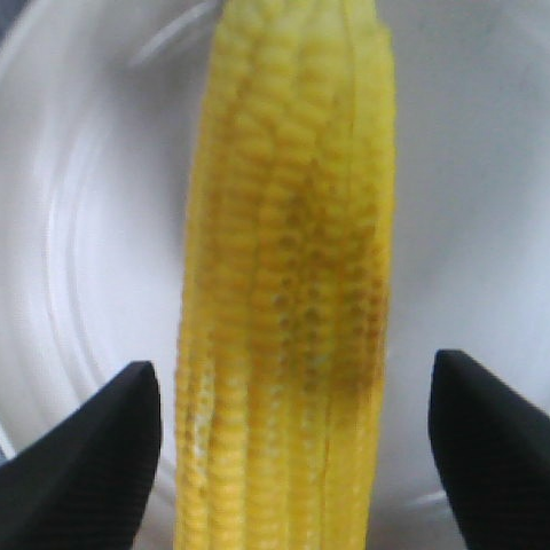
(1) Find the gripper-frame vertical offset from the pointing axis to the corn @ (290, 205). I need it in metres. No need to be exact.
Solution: up by 0.04m
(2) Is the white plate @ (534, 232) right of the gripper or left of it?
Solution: right
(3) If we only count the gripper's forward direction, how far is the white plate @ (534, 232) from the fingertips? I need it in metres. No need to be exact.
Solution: 0.04m
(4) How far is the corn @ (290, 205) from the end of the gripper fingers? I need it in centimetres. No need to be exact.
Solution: 4cm
